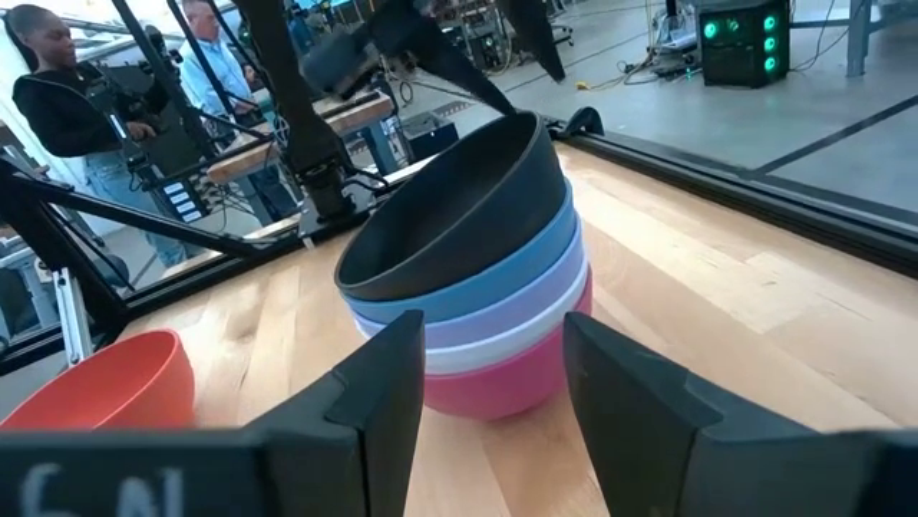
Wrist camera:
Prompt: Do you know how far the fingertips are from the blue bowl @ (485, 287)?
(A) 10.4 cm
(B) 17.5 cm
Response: (A)

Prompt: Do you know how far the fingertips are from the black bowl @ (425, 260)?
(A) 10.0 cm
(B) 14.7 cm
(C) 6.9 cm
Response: (A)

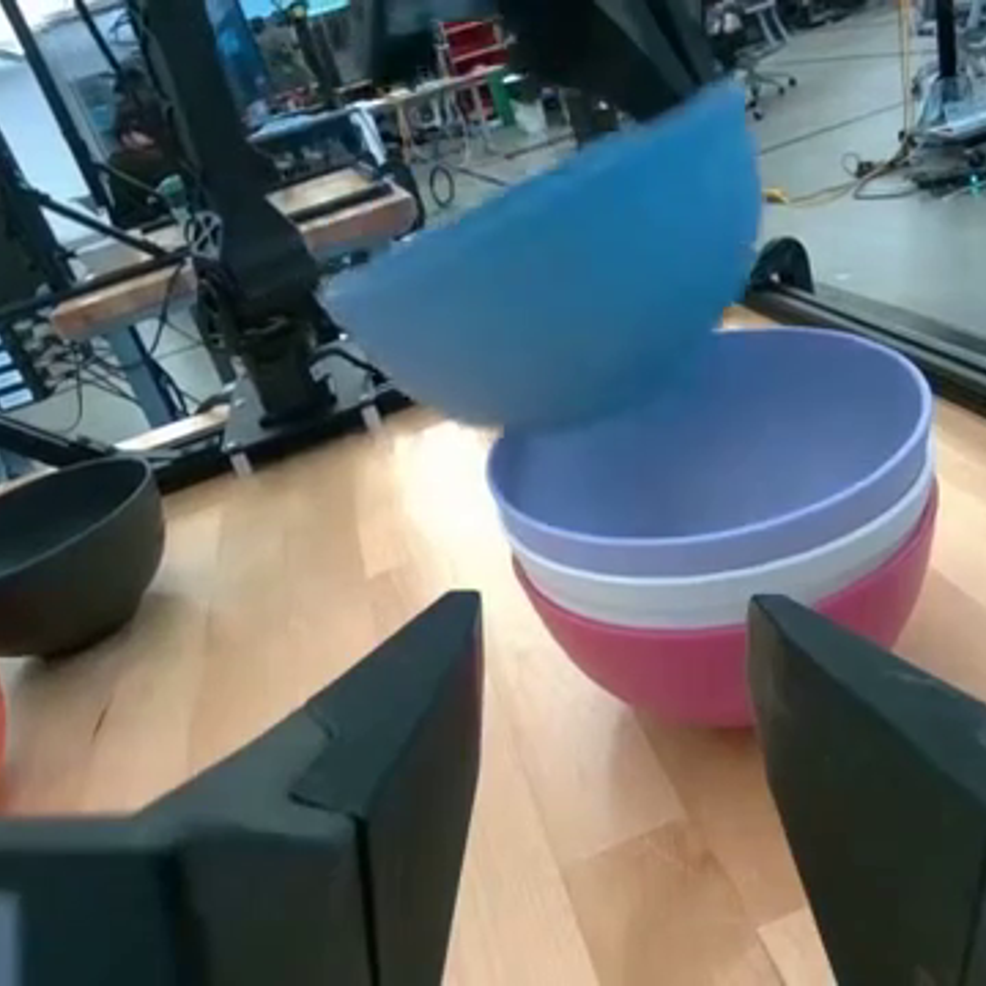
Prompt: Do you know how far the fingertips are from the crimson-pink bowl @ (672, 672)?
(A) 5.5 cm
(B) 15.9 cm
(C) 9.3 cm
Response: (B)

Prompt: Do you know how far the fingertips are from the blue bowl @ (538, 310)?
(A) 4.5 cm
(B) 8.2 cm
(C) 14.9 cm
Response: (C)

